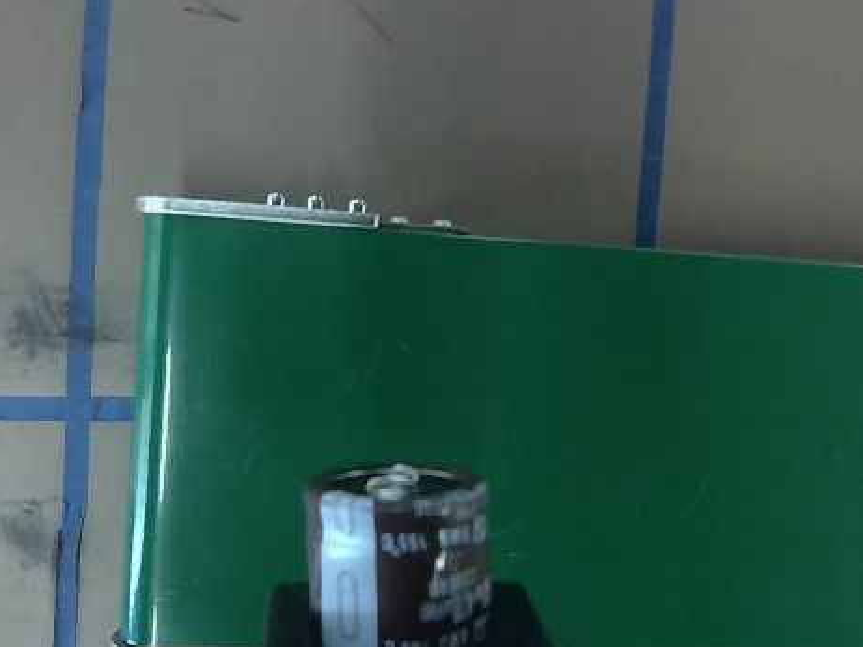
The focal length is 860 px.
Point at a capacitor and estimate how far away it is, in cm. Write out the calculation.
Location: (399, 530)
Opposite edges: (316, 622), (487, 615)
Apparent span = sqrt((487 - 316)**2 + (622 - 615)**2) = 171 px
Physical span ~ 2.8 cm
Depth = focal length * physical span / apparent span = 860 * 2.8 / 171 = 14.1 cm
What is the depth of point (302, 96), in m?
0.363
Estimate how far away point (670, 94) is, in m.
0.383
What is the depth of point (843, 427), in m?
0.327
